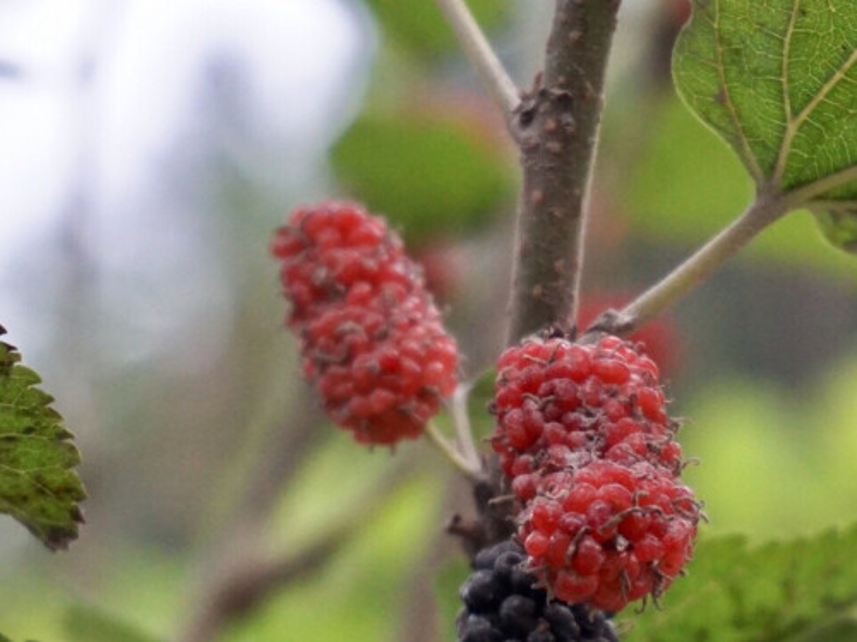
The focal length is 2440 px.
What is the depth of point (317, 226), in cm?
20.9
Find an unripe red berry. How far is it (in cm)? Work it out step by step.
Pixel: (364, 322)
Edges: (312, 206), (413, 437)
Size in pixels = sqrt((413 - 312)**2 + (437 - 206)**2) = 252 px
Actual size ~ 2.1 cm
Depth = focal length * actual size / size in pixels = 2440 * 2.1 / 252 = 20.3 cm
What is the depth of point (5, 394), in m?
0.179
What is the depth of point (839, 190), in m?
0.206
